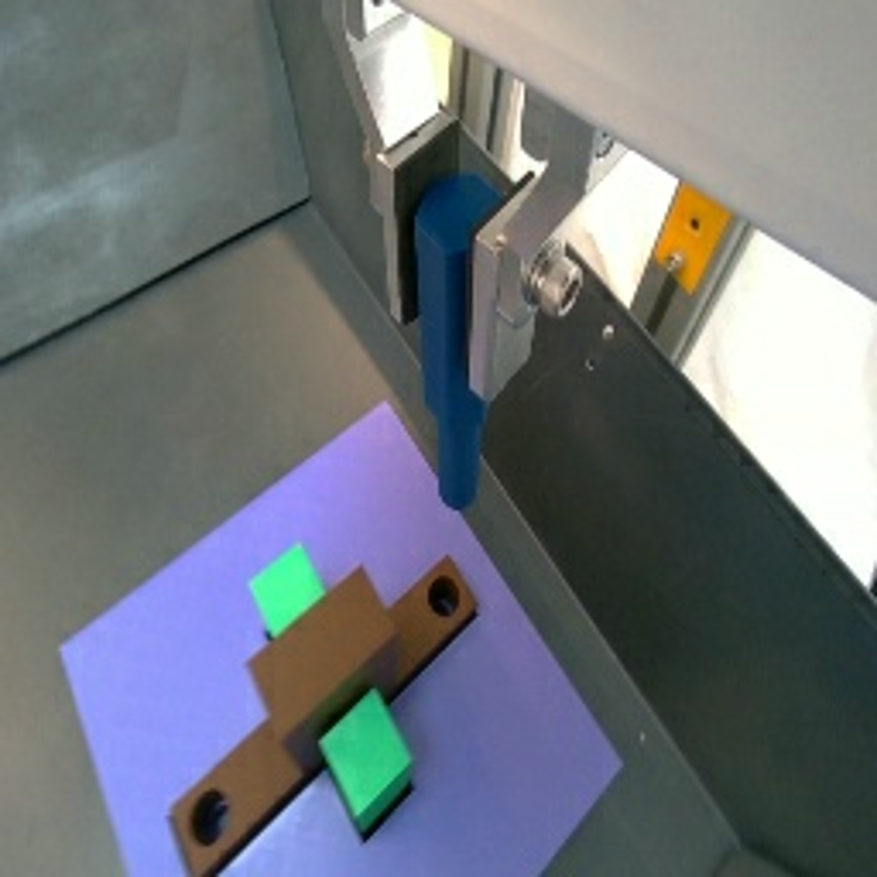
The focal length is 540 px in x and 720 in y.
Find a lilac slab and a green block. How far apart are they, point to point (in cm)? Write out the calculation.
Lilac slab: pixel (508, 758), depth ≈ 29.3 cm
Green block: pixel (368, 755), depth ≈ 24.0 cm
Offset in the image plane ≈ 7.6 cm
Depth offset = 29.3 − 24.0 = 5.3 cm
Total distance = √(offset in the image plane² + depth offset²) = √(7.6² + 5.3²) = 9.3 cm
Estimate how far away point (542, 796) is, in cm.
28.6
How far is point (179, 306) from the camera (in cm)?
47.9
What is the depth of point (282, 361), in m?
0.461
